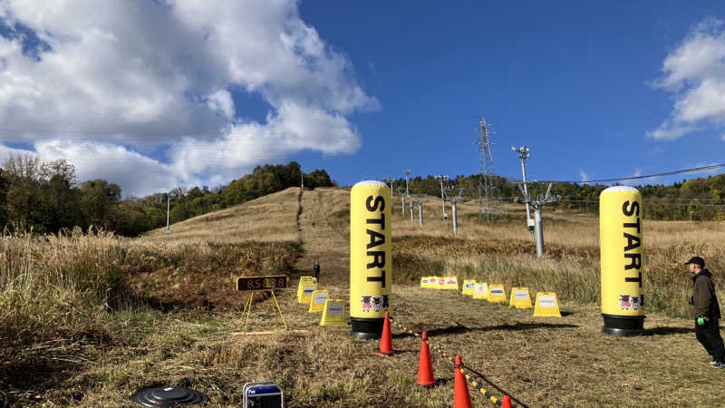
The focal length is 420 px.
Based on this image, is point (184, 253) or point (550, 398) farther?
point (184, 253)

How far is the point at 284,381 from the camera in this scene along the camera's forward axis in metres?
6.53

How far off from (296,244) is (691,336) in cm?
3713

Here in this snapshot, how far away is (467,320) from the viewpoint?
12.3m

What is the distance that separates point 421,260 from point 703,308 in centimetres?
1869

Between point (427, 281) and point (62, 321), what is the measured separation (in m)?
15.4

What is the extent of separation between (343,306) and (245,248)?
808 inches

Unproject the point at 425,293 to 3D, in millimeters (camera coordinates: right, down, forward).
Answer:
(2724, 3861, 18344)

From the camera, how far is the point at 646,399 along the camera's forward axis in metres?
6.22

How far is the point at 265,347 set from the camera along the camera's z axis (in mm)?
8180

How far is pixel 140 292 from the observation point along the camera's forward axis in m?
12.8

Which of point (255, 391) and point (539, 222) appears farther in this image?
point (539, 222)

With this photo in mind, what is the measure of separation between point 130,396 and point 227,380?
1367mm

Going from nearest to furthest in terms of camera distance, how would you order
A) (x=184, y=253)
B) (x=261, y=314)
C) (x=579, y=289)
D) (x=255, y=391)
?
1. (x=255, y=391)
2. (x=261, y=314)
3. (x=579, y=289)
4. (x=184, y=253)

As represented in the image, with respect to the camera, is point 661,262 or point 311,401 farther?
point 661,262

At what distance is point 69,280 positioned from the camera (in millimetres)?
9320

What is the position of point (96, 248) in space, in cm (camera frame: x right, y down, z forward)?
(-707, 119, 1127)

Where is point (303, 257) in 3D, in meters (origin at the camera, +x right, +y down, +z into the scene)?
(-4.94, 4.41, 35.31)

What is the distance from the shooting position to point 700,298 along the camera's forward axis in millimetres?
7801

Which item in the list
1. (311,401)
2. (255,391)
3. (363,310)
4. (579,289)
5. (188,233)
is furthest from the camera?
(188,233)

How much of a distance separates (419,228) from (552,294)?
44077 millimetres

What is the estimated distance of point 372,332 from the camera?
9742 millimetres

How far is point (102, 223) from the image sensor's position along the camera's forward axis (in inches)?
2709
